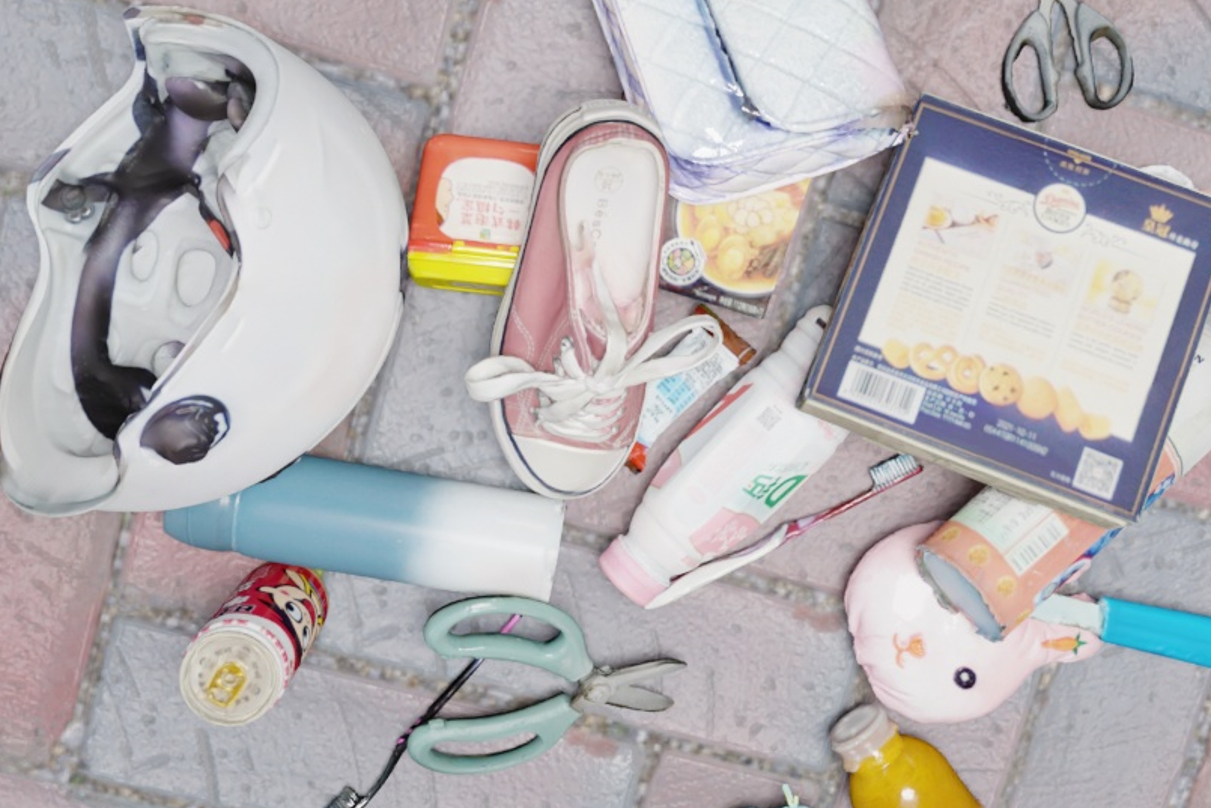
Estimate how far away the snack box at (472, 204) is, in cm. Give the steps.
Opposite edges: (485, 138), (457, 291)
Physical size: about 8.5 cm
Apparent size = sqrt((485 - 457)^2 + (291 - 138)^2) = 156 px
Focal length: about 1380 px
Depth = focal length * physical size / apparent size = 1380 * 8.5 / 156 = 75.2 cm
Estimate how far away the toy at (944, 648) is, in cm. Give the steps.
Opposite edges: (893, 532), (1078, 662)
Physical size: about 13.4 cm
Apparent size = sqrt((1078 - 893)^2 + (662 - 532)^2) = 226 px
Depth = focal length * physical size / apparent size = 1380 * 13.4 / 226 = 81.8 cm
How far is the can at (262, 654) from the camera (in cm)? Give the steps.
Opposite edges: (319, 570), (205, 720)
Physical size: about 10.2 cm
Apparent size = sqrt((319 - 205)^2 + (720 - 570)^2) = 188 px
Depth = focal length * physical size / apparent size = 1380 * 10.2 / 188 = 74.9 cm
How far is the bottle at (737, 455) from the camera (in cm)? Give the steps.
Opposite edges: (830, 315), (599, 562)
Physical size: about 19.3 cm
Apparent size = sqrt((830 - 599)^2 + (562 - 315)^2) = 338 px
Depth = focal length * physical size / apparent size = 1380 * 19.3 / 338 = 78.8 cm
